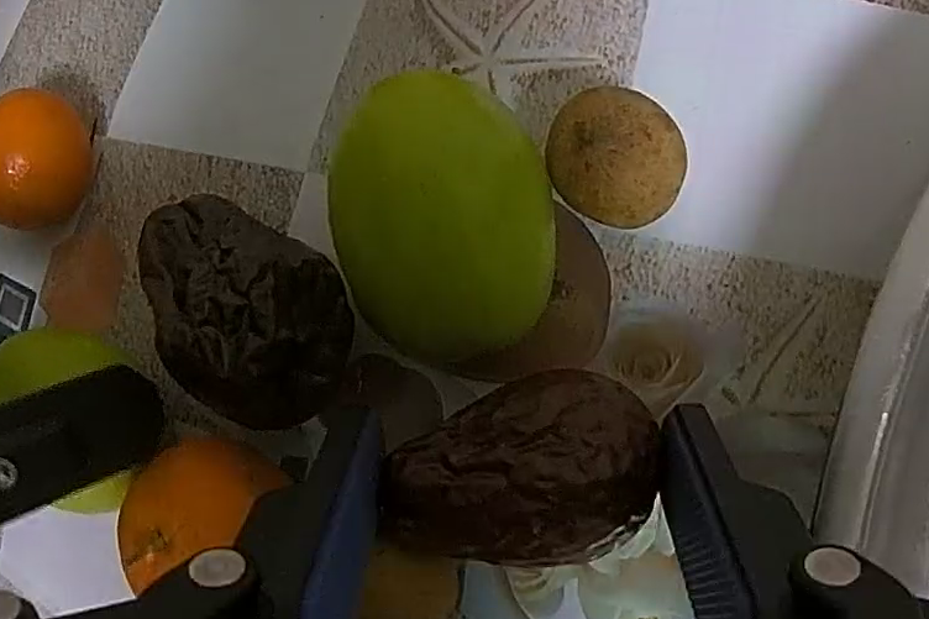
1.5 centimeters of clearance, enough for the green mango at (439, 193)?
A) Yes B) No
B) No
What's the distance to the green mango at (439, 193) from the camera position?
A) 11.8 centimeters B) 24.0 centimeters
A) 11.8 centimeters
